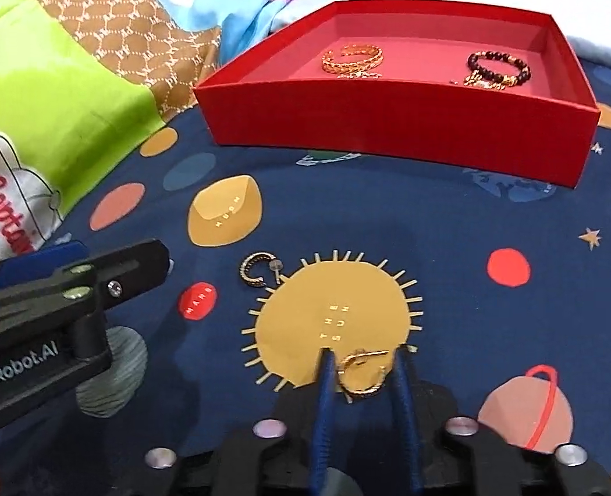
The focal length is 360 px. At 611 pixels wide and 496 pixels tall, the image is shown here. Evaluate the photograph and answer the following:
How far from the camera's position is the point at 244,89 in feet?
0.67

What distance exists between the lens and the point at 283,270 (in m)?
0.16

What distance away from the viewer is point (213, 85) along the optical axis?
212 mm

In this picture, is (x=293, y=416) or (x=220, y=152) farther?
(x=220, y=152)

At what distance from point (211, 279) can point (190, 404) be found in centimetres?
6.1

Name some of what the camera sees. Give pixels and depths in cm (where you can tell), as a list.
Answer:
- gold hoop earring (363,373)
- red box (393,124): 17.9 cm

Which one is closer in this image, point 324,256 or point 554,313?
point 554,313

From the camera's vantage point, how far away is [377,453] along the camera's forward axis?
10.3 centimetres

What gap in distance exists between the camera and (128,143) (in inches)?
12.28

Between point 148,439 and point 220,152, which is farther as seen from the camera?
point 220,152

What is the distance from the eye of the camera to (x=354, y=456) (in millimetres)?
104

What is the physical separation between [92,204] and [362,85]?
0.738 ft

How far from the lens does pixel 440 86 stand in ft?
0.49

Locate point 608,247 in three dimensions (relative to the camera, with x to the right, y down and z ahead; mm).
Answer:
(139, -3, 124)

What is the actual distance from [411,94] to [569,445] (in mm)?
160

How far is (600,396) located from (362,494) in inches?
3.64

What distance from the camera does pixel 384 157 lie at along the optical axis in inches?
7.68

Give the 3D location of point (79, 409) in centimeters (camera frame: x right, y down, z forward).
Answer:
(-11.4, 7.4, 13.8)
